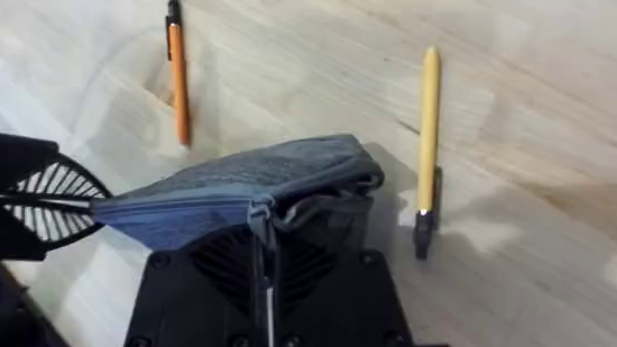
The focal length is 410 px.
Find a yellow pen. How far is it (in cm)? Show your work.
Position in the image: (426, 147)
Endpoints: (424, 259), (437, 47)
Span in the image = sqrt((437 - 424)^2 + (259 - 47)^2) = 212 px
Physical span ≈ 14.6 cm
Depth = focal length * physical span / span in the image = 410 * 14.6 / 212 = 28.2 cm
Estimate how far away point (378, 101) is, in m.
0.30
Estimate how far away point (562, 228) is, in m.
0.25
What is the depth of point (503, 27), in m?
0.27
